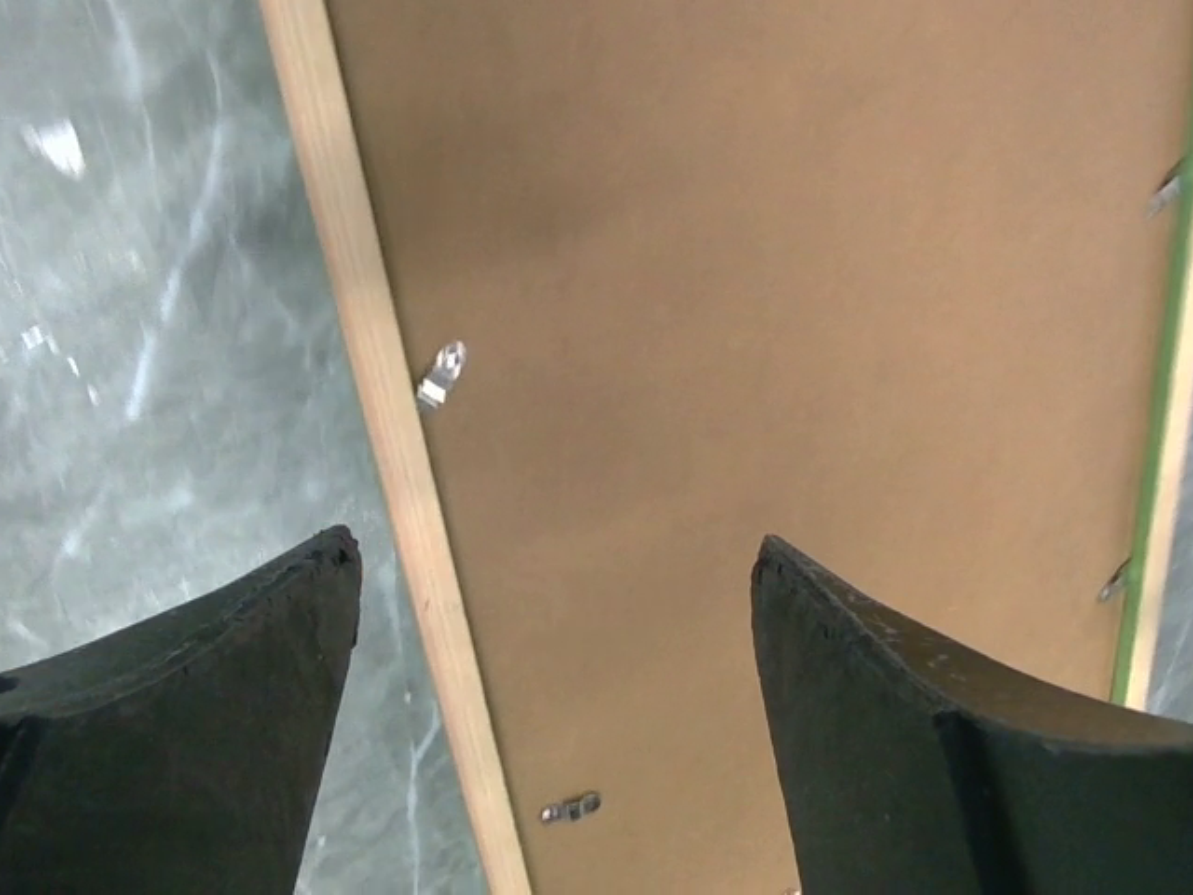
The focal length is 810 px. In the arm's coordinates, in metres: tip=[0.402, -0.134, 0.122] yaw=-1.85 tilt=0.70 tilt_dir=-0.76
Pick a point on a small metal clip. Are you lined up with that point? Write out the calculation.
Small metal clip: pixel (444, 368)
Where the gripper would land, going straight down: (449, 424)
Offset right in the picture ~ -0.002 m
Offset up in the picture ~ 0.016 m
Picture right, in the arm's axes = (cos(yaw), sin(yaw)) = (cos(-1.85), sin(-1.85)) = (-0.276, -0.961)
Picture up, in the arm's axes = (-sin(yaw), cos(yaw)) = (0.961, -0.276)
Move = offset right * picture right + offset up * picture up = -0.002 * (-0.276, -0.961) + 0.016 * (0.961, -0.276) = (0.016, -0.002) m
Target = tip + move = (0.402, -0.134) + (0.016, -0.002) = (0.418, -0.136) m
Distance to move = sqrt(0.016**2 + (-0.002)**2) = 0.016 m
Lined up (within 0.02 m)? 0.016 < 0.02, so yes
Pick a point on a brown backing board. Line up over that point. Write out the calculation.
Brown backing board: pixel (768, 232)
Where the gripper would land, going straight down: (449, 424)
Offset right in the picture ~ 0.103 m
Offset up in the picture ~ 0.054 m
Picture right, in the arm's axes = (cos(yaw), sin(yaw)) = (cos(-1.85), sin(-1.85)) = (-0.276, -0.961)
Picture up, in the arm's axes = (-sin(yaw), cos(yaw)) = (0.961, -0.276)
Move = offset right * picture right + offset up * picture up = 0.103 * (-0.276, -0.961) + 0.054 * (0.961, -0.276) = (0.023, -0.114) m
Target = tip + move = (0.402, -0.134) + (0.023, -0.114) = (0.425, -0.248) m
Distance to move = sqrt(0.023**2 + (-0.114)**2) = 0.116 m
Already lined up (within 0.02 m)? 0.116 >= 0.02, so no
